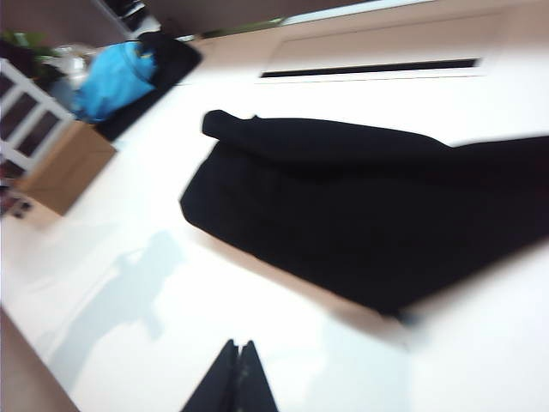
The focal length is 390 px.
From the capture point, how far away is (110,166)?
0.809 metres

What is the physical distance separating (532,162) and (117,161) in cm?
72.6

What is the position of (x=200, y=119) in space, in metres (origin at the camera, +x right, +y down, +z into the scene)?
(-0.149, -0.160, 0.733)

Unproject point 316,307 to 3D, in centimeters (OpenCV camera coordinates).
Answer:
(3.8, 10.4, 39.3)

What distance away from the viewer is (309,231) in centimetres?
40.5

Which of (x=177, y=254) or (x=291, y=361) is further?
(x=177, y=254)

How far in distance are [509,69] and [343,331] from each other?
34.3cm

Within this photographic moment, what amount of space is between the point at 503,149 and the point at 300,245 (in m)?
0.205

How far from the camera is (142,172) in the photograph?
0.728 metres

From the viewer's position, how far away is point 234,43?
0.846 meters

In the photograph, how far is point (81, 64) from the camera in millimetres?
1026

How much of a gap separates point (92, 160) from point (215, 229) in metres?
0.441

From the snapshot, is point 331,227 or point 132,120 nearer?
point 331,227

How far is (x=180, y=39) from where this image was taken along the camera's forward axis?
0.974 m

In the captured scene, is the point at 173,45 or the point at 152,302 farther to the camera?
the point at 173,45

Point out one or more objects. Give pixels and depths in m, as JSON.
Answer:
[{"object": "shirt", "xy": [370, 214], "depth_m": 0.386}]

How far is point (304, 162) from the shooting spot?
0.455m

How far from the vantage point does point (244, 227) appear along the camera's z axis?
0.458 meters
